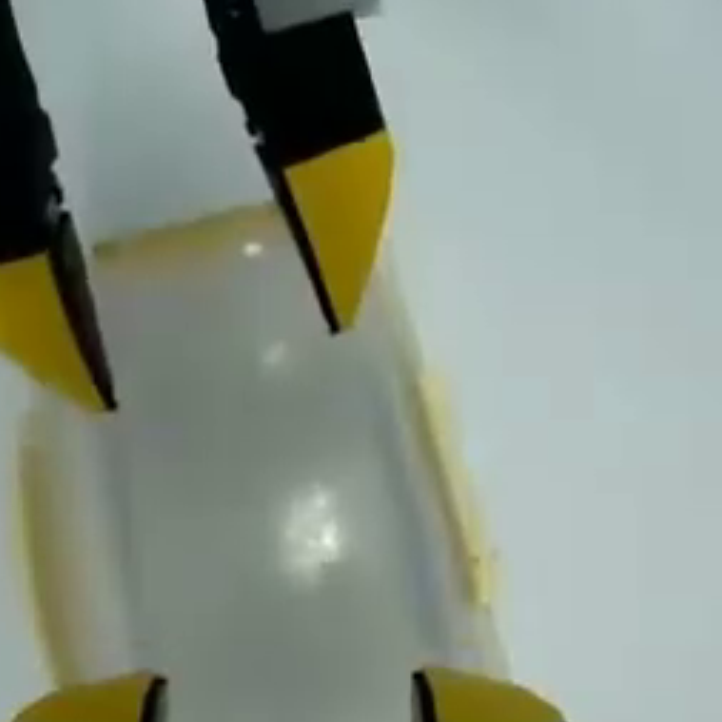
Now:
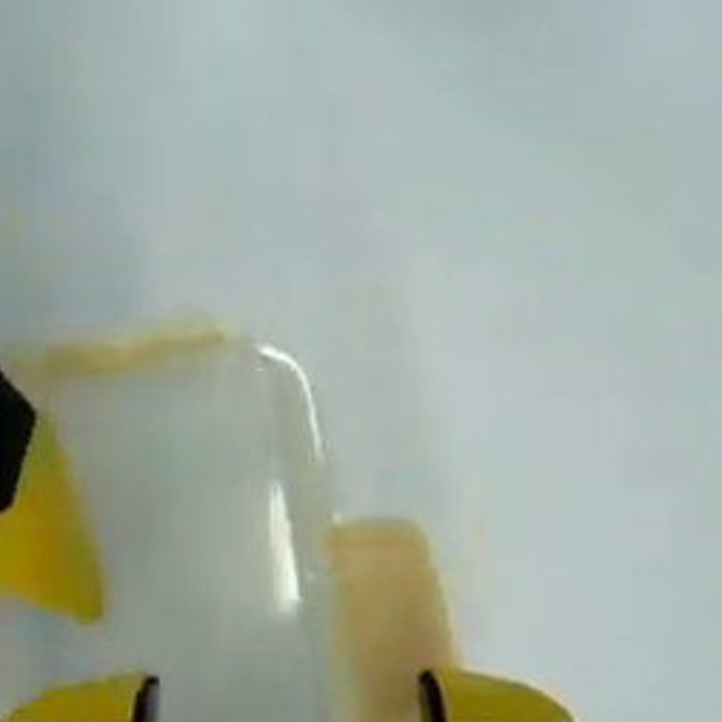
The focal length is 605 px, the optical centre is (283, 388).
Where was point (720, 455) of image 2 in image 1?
[715, 341]
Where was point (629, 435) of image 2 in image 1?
[634, 321]
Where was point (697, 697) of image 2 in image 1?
[721, 558]
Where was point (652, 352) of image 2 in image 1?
[647, 252]
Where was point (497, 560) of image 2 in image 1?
[532, 431]
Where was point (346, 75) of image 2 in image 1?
hidden
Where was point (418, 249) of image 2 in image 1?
[432, 164]
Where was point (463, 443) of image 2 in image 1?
[491, 329]
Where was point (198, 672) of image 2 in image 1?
[265, 555]
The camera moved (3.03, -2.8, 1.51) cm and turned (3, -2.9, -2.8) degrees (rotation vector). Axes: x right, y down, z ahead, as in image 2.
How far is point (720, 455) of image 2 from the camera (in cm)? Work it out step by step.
Match in image 1: (715, 341)
Lens distortion: too large to triangulate
Depth by eye ~ 20.1 cm
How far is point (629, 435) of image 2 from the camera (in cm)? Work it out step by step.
Match in image 1: (634, 321)
Lens distortion: too large to triangulate
Depth by eye ~ 20.9 cm
